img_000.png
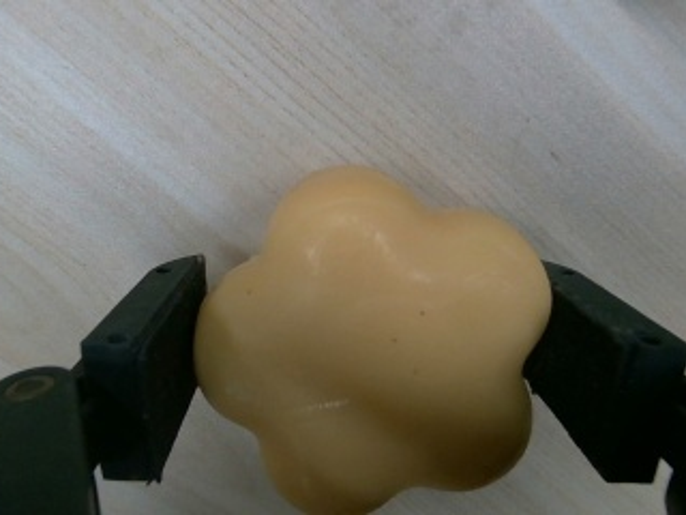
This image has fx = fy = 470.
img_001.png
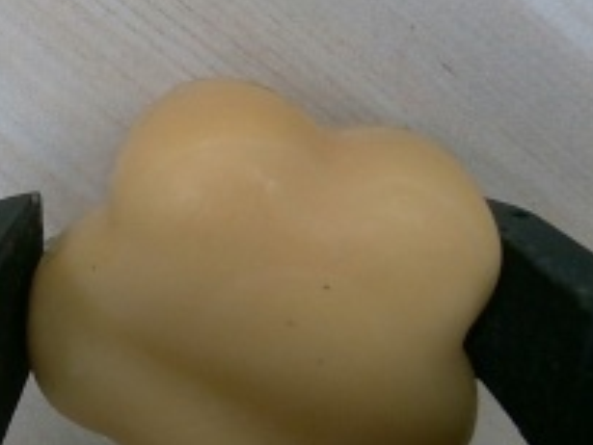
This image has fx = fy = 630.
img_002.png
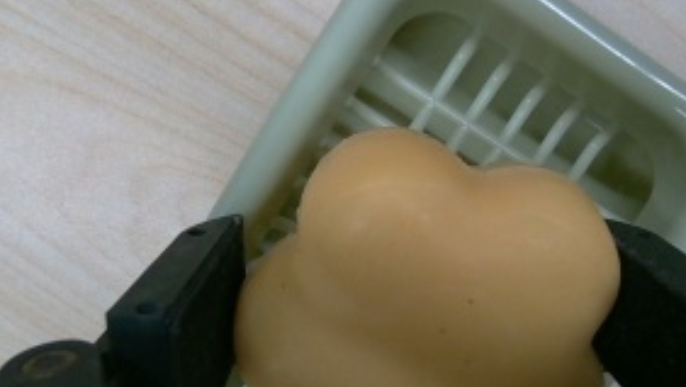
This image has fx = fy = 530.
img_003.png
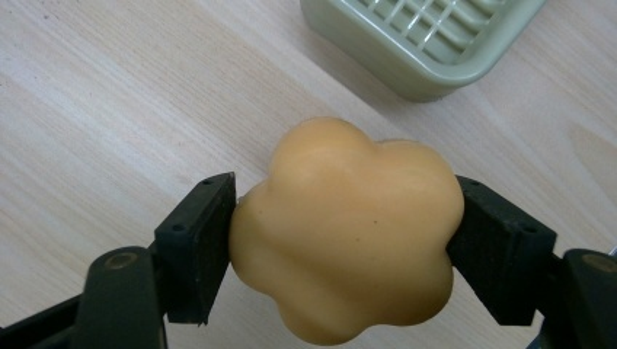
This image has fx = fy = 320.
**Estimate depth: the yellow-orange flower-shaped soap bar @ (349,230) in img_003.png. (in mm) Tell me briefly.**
Roughly 74 mm.

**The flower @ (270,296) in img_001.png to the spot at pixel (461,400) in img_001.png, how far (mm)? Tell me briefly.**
I'd say 30 mm.

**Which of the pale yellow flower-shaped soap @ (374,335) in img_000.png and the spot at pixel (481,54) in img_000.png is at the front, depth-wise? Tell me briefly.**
Going with the pale yellow flower-shaped soap @ (374,335) in img_000.png.

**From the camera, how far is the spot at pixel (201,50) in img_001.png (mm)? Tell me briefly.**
Looks like 119 mm.

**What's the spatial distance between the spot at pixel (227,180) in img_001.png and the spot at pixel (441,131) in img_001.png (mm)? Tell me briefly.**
I get 69 mm.

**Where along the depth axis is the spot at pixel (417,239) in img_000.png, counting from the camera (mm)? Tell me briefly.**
About 72 mm.

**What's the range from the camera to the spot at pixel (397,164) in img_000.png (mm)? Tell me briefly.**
108 mm or so.

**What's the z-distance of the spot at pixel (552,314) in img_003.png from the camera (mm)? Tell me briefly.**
Roughly 64 mm from the viewpoint.

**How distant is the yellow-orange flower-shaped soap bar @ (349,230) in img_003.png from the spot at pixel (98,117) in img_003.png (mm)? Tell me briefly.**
It's about 146 mm.

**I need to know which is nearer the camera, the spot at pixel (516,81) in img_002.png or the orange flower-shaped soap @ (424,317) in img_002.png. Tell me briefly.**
The orange flower-shaped soap @ (424,317) in img_002.png is the nearer one.

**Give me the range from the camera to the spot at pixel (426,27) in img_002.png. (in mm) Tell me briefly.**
Approximately 116 mm.

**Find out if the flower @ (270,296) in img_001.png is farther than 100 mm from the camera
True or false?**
False.

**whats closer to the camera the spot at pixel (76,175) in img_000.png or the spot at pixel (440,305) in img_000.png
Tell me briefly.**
The closer one is the spot at pixel (440,305) in img_000.png.

